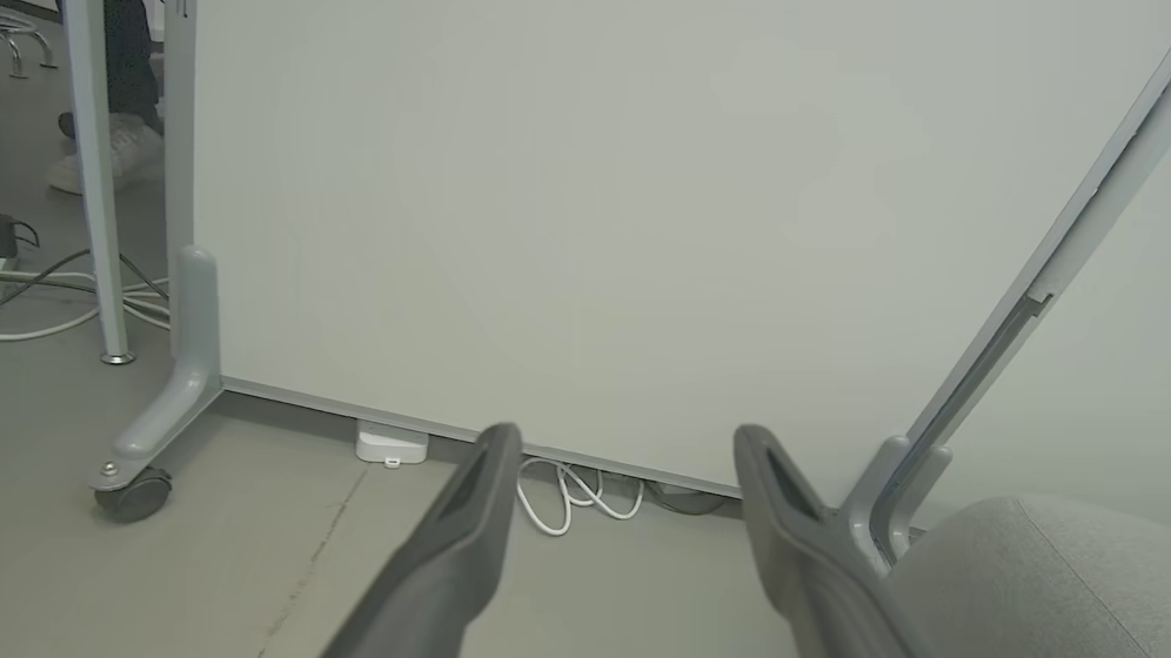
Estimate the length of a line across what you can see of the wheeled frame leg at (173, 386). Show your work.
Physical size ≈ 27.9 cm
Edge pixels: (120, 521), (216, 281)
Size in pixels = √((216 - 120)² + (521 - 281)²) = 258 px
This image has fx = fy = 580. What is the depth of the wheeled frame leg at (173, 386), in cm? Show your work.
Distance from the camera = focal length × physical size / size in pixels = 580 × 27.9 / 258 = 62.7 cm
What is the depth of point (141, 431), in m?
0.600
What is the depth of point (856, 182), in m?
0.650
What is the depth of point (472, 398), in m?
0.760
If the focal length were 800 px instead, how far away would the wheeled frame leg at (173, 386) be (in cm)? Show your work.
Distance from the camera = focal length × physical size / size in pixels = 800 × 27.9 / 258 = 86.5 cm
